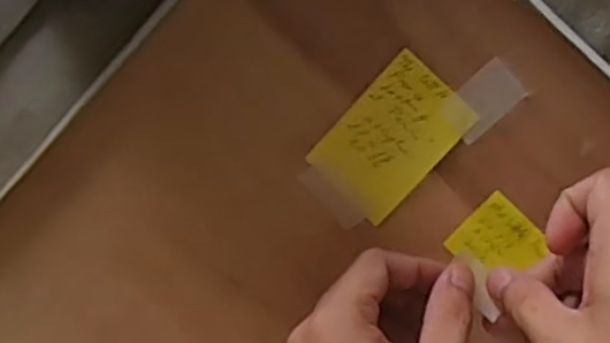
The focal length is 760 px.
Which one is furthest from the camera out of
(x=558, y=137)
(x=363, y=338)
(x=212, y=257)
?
(x=212, y=257)

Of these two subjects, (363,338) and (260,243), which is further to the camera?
(260,243)

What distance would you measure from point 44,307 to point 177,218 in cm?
9.5

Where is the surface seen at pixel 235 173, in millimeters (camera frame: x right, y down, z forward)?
(-37, 1, 401)

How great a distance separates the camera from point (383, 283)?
350mm

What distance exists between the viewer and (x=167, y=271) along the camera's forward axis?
1.372 ft

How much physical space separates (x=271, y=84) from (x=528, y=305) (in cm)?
16.5

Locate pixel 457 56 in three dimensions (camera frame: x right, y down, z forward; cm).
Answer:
(7.6, -5.7, 37.7)

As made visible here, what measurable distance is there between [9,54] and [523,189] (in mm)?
280

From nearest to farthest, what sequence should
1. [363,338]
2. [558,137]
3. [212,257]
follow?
1. [363,338]
2. [558,137]
3. [212,257]

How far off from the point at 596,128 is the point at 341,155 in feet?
0.408

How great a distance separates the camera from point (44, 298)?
16.89 inches

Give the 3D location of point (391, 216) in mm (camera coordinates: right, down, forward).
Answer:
(44, 23, 388)

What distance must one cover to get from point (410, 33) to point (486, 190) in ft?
0.285

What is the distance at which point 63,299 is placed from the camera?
1.407 ft

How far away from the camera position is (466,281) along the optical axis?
36.3cm

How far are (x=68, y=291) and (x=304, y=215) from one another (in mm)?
143

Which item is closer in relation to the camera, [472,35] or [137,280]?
[472,35]

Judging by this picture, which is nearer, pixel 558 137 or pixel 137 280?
pixel 558 137

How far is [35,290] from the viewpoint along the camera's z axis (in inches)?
16.86

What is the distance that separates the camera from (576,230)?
341 mm

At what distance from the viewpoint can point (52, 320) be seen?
43.1 centimetres

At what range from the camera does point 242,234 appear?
0.406 metres
